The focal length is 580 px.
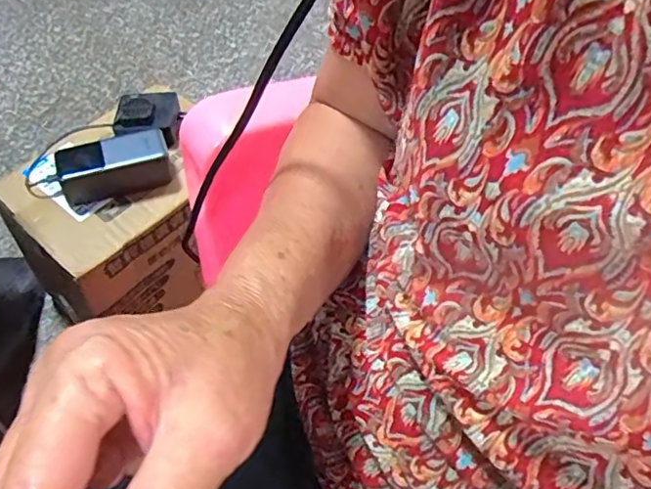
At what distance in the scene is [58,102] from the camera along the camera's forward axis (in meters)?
1.216

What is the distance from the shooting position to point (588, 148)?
0.194 m

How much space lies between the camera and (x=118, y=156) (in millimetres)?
647

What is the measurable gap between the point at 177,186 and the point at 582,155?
1.831 ft

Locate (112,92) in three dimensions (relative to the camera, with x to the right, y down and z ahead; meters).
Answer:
(-0.469, -0.336, 1.222)

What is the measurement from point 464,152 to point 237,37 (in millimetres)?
1244

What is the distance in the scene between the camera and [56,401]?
15.4 centimetres

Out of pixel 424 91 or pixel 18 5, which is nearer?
pixel 424 91

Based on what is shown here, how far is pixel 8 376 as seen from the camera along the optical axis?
0.786 m

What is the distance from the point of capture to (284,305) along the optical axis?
23.2 centimetres

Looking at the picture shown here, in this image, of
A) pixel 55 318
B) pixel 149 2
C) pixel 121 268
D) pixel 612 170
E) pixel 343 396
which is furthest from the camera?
pixel 149 2

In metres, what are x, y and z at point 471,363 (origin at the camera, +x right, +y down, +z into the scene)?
(0.060, 0.050, 0.261)

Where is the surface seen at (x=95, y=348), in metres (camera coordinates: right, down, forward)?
(-0.068, 0.031, 0.164)

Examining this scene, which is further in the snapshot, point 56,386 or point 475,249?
point 475,249

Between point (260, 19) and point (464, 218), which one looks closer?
point (464, 218)

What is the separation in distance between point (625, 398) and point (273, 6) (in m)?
1.409

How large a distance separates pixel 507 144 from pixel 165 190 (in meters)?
0.544

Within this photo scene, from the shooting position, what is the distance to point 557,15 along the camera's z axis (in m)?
0.185

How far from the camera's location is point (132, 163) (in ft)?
2.159

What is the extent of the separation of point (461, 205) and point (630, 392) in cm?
8.2

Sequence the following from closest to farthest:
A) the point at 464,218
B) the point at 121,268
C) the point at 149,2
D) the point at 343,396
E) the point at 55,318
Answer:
1. the point at 464,218
2. the point at 343,396
3. the point at 121,268
4. the point at 55,318
5. the point at 149,2

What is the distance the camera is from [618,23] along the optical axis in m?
0.176

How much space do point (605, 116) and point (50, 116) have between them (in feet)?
4.038
